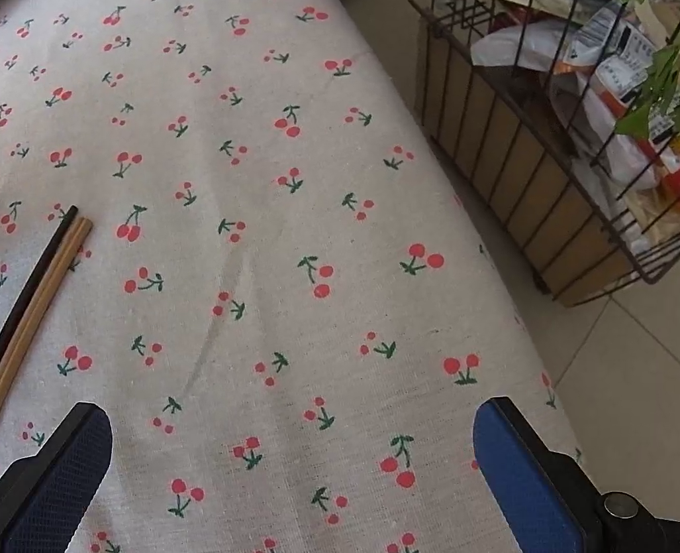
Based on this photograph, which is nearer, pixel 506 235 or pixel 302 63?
pixel 302 63

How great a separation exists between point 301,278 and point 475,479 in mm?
104

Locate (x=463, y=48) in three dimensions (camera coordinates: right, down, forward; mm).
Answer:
(105, -187, 363)

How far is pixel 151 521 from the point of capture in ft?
0.54

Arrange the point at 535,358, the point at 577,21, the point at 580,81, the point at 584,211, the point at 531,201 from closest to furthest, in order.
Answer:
the point at 535,358
the point at 577,21
the point at 580,81
the point at 584,211
the point at 531,201

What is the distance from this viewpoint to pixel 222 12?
9.82 inches

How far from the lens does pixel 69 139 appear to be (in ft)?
0.74

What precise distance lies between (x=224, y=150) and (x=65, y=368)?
4.86 inches

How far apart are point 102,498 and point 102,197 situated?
139 millimetres

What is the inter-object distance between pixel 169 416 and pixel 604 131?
313 millimetres

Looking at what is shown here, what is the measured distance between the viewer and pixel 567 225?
1.226ft

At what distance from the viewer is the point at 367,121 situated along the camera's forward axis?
21.9 cm

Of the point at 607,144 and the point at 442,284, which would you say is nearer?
the point at 442,284

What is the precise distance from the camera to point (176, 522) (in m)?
0.16

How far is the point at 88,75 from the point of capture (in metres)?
0.24

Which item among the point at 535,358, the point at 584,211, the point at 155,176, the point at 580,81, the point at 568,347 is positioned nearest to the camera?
the point at 535,358

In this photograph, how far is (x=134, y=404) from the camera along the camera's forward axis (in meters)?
0.18

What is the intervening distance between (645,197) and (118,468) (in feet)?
1.16

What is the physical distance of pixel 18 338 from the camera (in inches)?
7.29

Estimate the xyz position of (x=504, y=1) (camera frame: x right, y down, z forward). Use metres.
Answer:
(0.131, -0.208, 0.316)

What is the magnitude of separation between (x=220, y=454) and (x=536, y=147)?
318 mm

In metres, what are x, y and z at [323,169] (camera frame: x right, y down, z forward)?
(-0.007, -0.047, 0.211)

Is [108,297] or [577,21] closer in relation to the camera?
[108,297]
